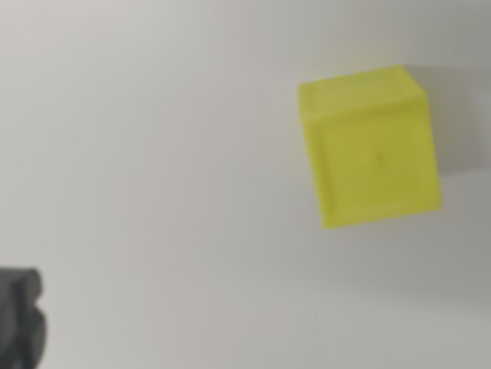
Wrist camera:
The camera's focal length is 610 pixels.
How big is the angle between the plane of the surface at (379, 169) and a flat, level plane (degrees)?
approx. 1 deg

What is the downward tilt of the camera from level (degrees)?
approx. 67 deg

